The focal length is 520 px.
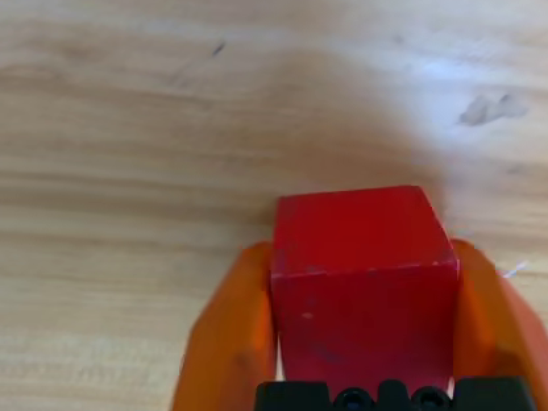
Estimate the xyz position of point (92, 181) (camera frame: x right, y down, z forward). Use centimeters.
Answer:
(-4.8, -0.6, 14.5)

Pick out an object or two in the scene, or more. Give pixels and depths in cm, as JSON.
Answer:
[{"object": "red cube", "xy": [362, 294], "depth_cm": 11.1}]

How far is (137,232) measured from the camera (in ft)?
0.497

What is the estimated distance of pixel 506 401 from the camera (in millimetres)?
71

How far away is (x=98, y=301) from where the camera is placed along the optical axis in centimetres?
16.3

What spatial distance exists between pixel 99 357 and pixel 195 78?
98 millimetres

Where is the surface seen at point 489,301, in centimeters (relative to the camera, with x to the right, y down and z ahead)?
(4.5, 2.0, 10.4)

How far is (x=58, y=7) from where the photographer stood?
126 mm

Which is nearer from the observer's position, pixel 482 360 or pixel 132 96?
pixel 482 360

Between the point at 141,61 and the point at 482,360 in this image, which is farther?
the point at 141,61

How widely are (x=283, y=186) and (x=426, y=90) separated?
0.148ft

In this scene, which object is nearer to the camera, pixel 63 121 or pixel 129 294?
pixel 63 121

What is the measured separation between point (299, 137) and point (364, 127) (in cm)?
1.7

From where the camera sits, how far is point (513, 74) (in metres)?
0.127

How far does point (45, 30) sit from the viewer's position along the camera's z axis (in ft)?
0.423

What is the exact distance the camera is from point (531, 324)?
3.89 inches

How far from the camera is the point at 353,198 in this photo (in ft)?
0.455

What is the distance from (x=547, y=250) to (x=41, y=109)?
146 millimetres
